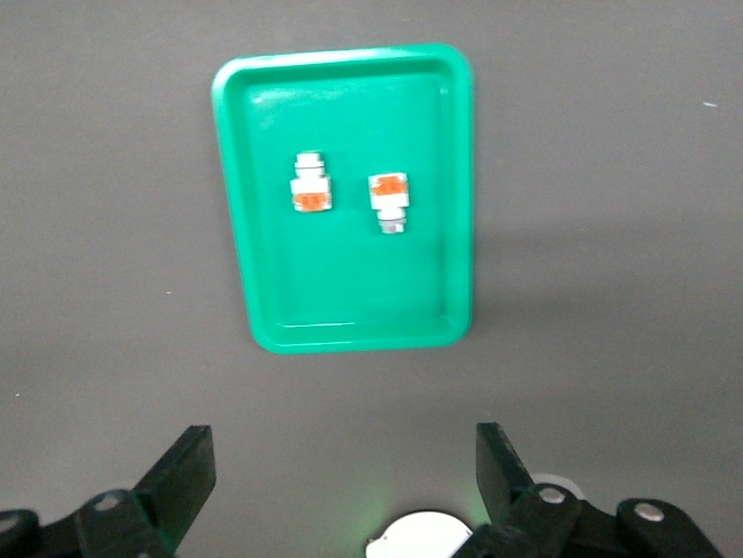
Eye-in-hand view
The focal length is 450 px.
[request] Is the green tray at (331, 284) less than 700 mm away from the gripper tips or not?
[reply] yes
